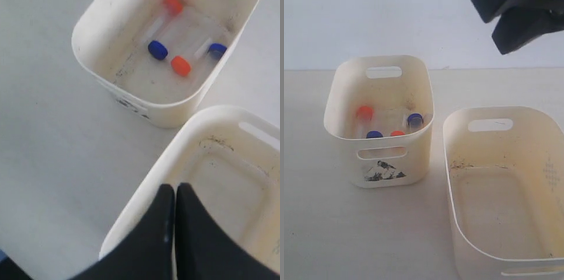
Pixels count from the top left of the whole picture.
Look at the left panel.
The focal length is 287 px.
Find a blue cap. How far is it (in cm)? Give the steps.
Position in the image: (157, 49)
Edge pixels: (150, 42), (165, 58)
Size in pixels = sqrt((165 - 150)^2 + (58 - 42)^2) = 22 px
True size: about 3.6 cm
Distance = focal length * true size / size in pixels = 287 * 3.6 / 22 = 47.0 cm
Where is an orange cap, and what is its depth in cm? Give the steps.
Position in the image: (180, 66)
Edge pixels: (173, 58), (188, 73)
Size in pixels = sqrt((188 - 173)^2 + (73 - 58)^2) = 21 px
True size: about 3.6 cm
Distance = focal length * true size / size in pixels = 287 * 3.6 / 21 = 49.2 cm
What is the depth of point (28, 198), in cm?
44.3
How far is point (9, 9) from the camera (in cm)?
54.0
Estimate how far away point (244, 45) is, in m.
0.51
